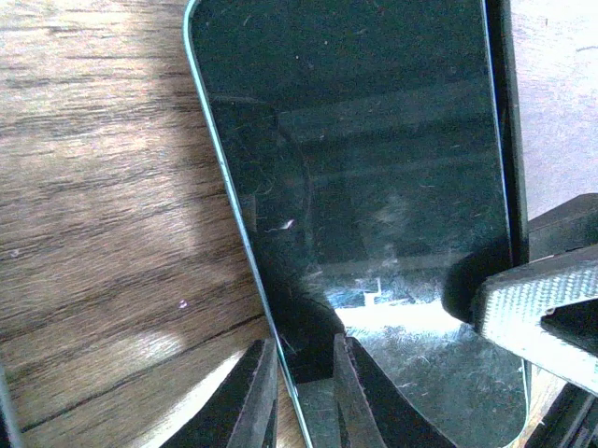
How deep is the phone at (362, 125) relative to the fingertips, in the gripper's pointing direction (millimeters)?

20 millimetres

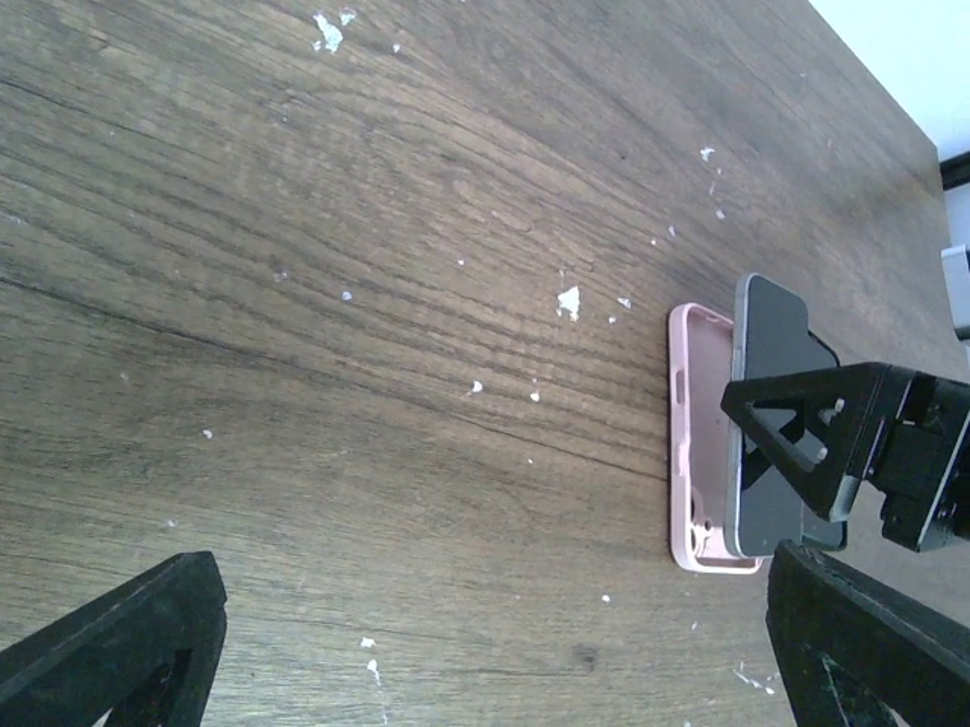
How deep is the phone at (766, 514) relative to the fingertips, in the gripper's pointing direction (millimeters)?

174 millimetres

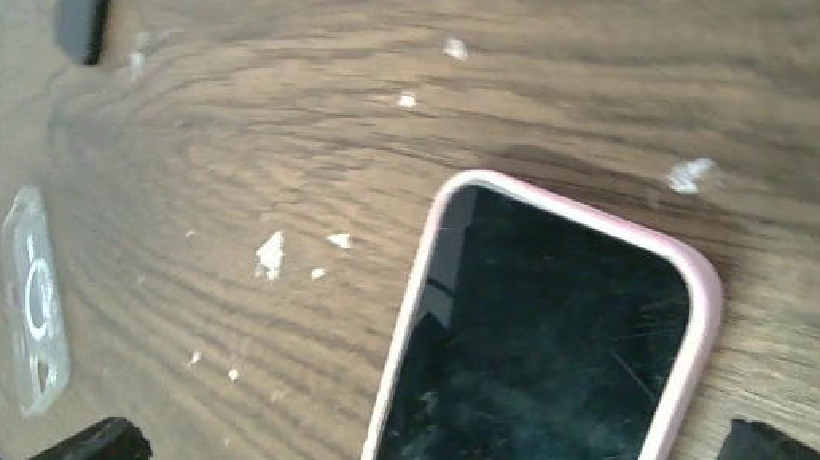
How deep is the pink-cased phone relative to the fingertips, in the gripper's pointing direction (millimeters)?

34 millimetres

